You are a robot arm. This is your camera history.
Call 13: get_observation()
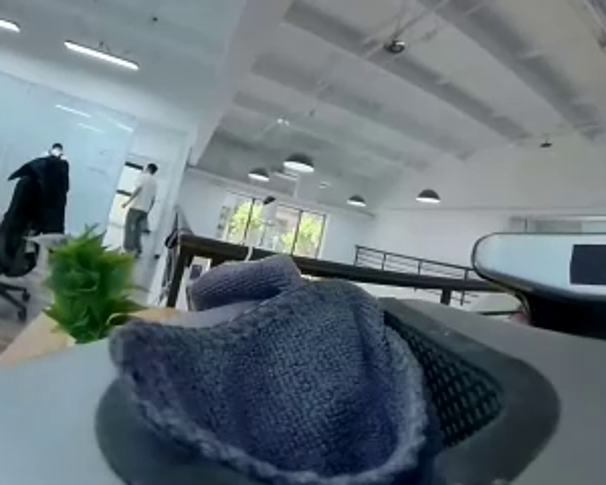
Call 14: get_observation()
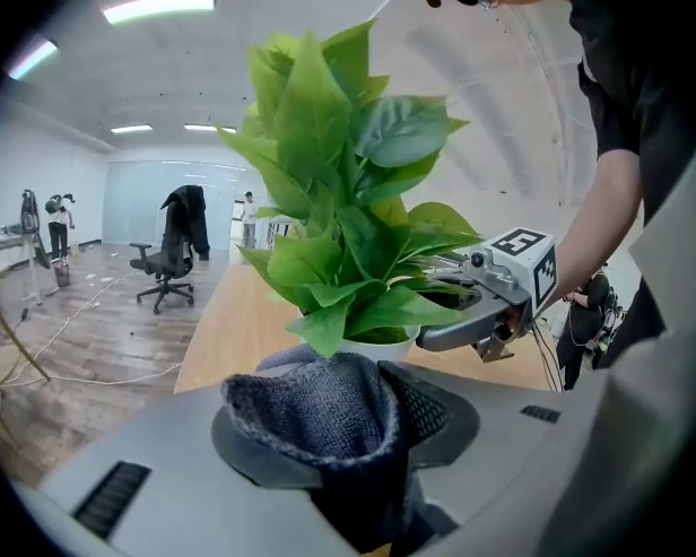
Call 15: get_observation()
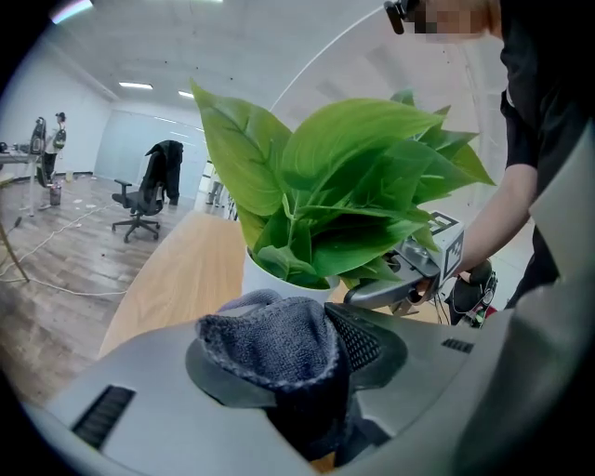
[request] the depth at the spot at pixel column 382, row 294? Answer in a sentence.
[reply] The photo places the spot at pixel column 382, row 294 at a depth of 0.13 meters.
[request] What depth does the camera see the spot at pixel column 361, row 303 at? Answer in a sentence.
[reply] From the lens, the spot at pixel column 361, row 303 is about 0.13 meters away.
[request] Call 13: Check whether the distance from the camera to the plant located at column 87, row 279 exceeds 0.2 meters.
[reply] Yes.
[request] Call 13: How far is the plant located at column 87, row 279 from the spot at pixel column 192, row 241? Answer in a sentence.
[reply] From the plant located at column 87, row 279 to the spot at pixel column 192, row 241 it is 0.74 meters.
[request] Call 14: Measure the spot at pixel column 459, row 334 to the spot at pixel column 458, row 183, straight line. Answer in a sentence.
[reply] The real-world distance between the spot at pixel column 459, row 334 and the spot at pixel column 458, row 183 is approximately 6.66 meters.
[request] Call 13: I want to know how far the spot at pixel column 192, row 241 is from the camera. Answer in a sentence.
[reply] Relative to the camera, the spot at pixel column 192, row 241 sits at a depth of 1.23 meters.
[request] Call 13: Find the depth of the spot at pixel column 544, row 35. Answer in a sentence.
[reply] The distance between the camera and the spot at pixel column 544, row 35 comes out to 2.20 meters.
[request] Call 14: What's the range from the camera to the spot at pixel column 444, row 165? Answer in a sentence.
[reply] Measured from the camera, the spot at pixel column 444, row 165 is 4.03 meters away.
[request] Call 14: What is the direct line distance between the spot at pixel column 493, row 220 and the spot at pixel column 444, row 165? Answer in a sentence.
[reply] The real-world distance between the spot at pixel column 493, row 220 and the spot at pixel column 444, row 165 is approximately 2.30 meters.
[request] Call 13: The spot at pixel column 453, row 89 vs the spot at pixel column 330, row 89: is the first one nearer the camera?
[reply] Yes.
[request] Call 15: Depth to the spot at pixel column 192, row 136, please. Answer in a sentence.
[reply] The distance between the camera and the spot at pixel column 192, row 136 comes out to 3.23 meters.
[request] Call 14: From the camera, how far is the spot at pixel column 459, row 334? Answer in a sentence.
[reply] The range from the camera to the spot at pixel column 459, row 334 is 0.14 meters.
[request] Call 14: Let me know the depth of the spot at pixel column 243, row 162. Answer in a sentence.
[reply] The spot at pixel column 243, row 162 sits 3.77 meters from the camera.
